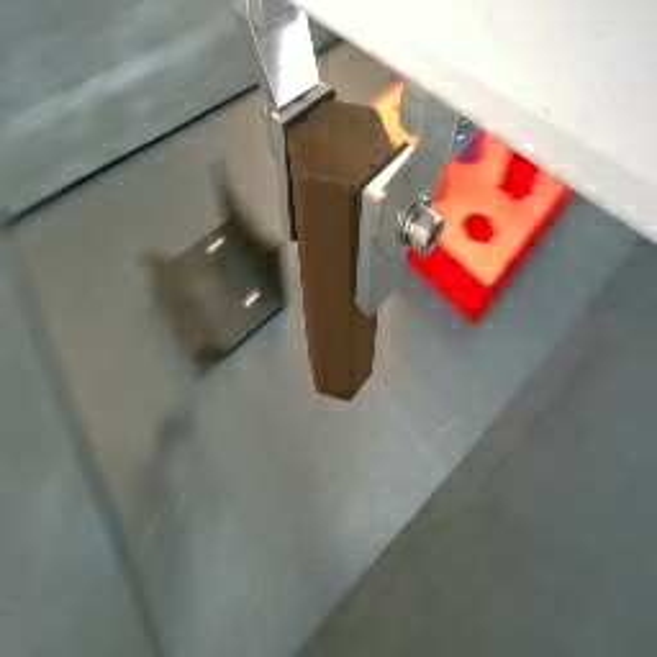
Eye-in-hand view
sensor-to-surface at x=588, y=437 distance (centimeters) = 29.8
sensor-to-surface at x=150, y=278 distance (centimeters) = 45.9
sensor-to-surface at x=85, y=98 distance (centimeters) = 51.8
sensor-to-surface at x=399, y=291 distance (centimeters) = 45.0
